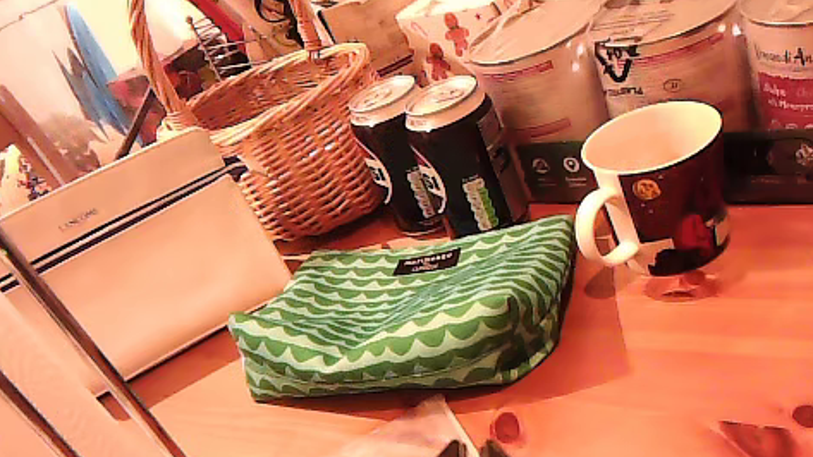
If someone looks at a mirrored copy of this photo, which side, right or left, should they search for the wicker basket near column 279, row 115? Right
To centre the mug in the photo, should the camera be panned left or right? Right
